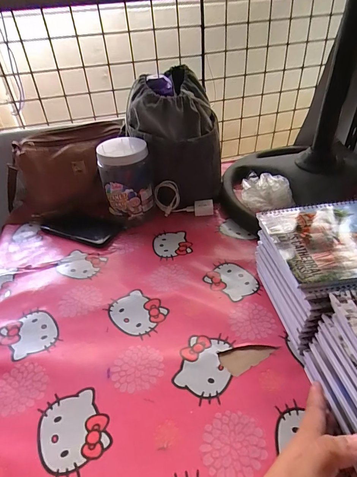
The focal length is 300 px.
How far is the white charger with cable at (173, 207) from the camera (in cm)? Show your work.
Edges: (155, 200), (212, 200)
Real span parallel to the image plane ≈ 12.6 cm
Span in the image = 212 - 155 = 57 px
Depth = focal length × real span / span in the image = 300 × 12.6 / 57 = 66.3 cm
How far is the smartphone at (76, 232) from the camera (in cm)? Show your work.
Edges: (43, 219), (114, 237)
Real span parallel to the image plane ≈ 15.5 cm
Span in the image = √((114 - 43)² + (237 - 219)²) = 73 px
Depth = focal length × real span / span in the image = 300 × 15.5 / 73 = 63.7 cm
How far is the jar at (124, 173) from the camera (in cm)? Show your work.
Edges: (119, 137), (131, 220)
Real span parallel to the image plane ≈ 17.5 cm
Span in the image = √((131 - 119)² + (220 - 137)²) = 84 px
Depth = focal length × real span / span in the image = 300 × 17.5 / 84 = 62.5 cm
